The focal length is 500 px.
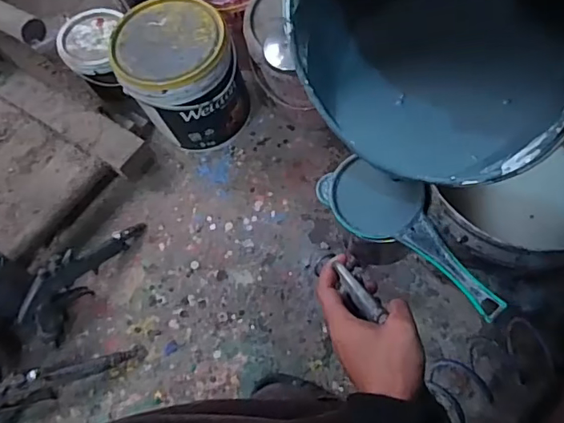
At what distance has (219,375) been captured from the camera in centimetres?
78.2

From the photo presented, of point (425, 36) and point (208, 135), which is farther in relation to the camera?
point (208, 135)

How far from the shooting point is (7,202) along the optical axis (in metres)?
0.942

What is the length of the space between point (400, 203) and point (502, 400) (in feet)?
1.622

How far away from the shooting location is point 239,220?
2.844ft

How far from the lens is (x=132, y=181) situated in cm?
92.9

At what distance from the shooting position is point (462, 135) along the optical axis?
316 millimetres

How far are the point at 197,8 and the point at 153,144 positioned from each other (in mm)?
277

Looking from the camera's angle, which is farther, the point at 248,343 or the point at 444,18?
the point at 248,343

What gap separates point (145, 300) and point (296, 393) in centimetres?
31.6

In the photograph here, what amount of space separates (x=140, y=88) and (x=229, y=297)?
13.60 inches

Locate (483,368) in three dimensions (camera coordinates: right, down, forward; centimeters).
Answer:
(29.8, 22.7, 73.6)

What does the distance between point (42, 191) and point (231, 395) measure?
0.473 m

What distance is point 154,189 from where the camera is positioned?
3.024ft

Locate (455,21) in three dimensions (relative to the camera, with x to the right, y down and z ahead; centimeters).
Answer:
(14.2, -15.6, 38.3)

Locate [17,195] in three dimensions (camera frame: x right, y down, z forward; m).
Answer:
(-0.452, -0.036, 0.940)

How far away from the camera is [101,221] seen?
913 millimetres

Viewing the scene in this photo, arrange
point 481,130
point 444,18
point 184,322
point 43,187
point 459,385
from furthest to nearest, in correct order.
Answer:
point 43,187, point 184,322, point 459,385, point 444,18, point 481,130

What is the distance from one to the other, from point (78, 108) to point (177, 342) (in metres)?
0.439

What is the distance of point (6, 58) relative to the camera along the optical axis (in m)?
1.010

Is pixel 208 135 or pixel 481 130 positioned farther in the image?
pixel 208 135

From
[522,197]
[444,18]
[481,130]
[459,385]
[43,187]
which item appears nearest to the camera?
[481,130]

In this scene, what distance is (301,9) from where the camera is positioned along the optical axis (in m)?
0.303
